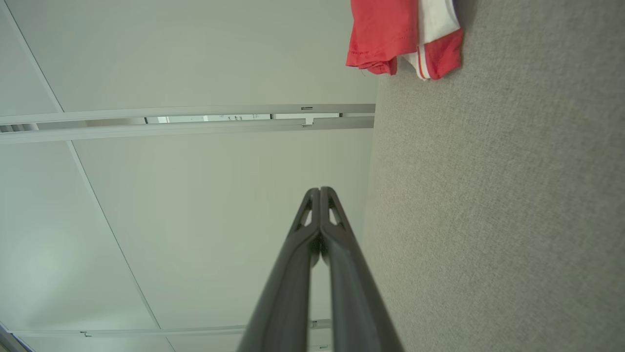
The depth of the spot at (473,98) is 181 millimeters.
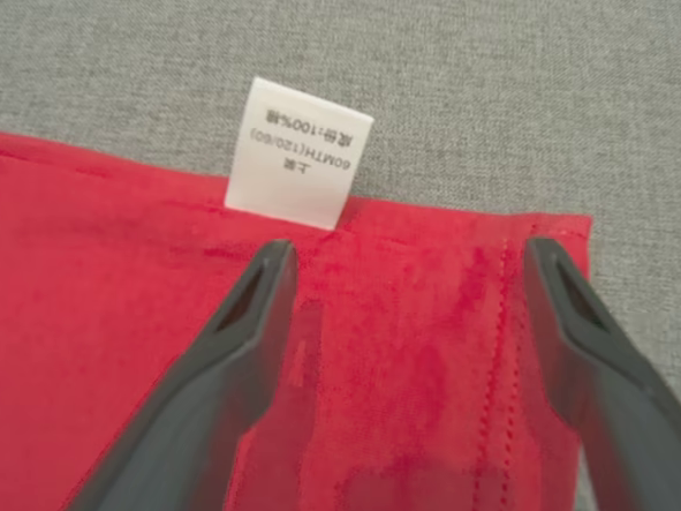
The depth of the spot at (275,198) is 132 millimeters.
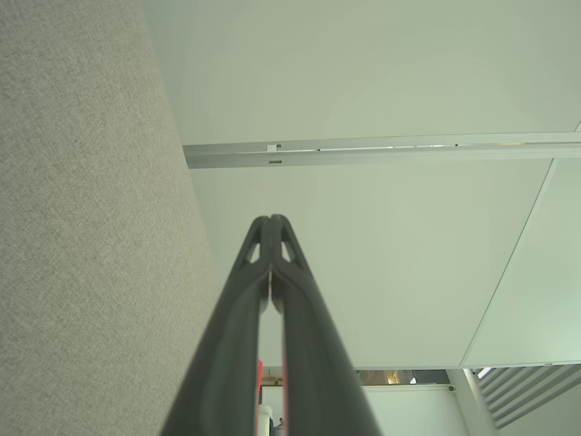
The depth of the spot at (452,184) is 788 millimeters.
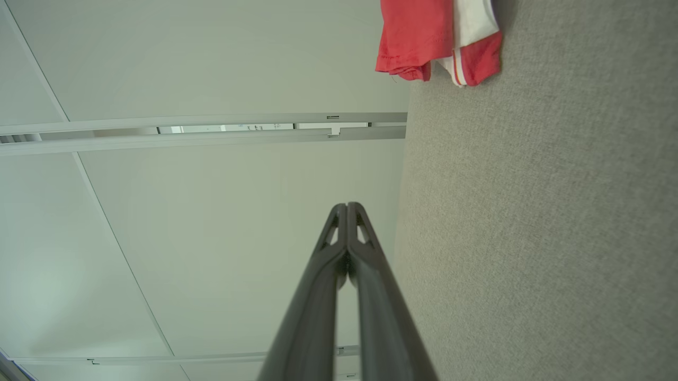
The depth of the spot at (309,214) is 849 millimeters.
